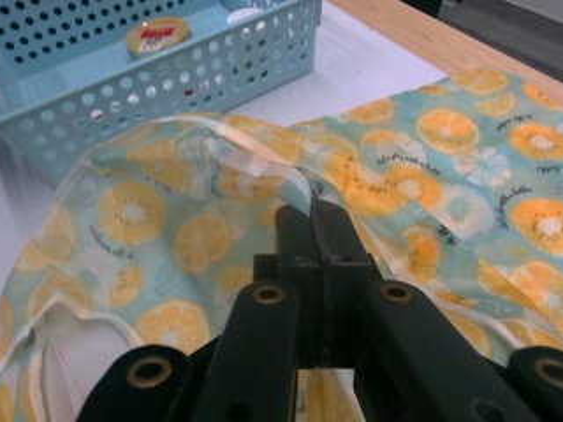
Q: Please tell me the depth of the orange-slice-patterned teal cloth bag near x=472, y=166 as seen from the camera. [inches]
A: roughly 11.7 inches
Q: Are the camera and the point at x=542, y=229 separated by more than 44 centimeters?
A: no
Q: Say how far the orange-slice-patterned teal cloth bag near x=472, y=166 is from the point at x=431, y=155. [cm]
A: roughly 3.1 centimeters
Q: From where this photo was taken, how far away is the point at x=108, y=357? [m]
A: roughly 0.231 meters
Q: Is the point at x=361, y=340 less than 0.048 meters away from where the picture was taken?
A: no
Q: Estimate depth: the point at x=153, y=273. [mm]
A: roughly 240 millimeters
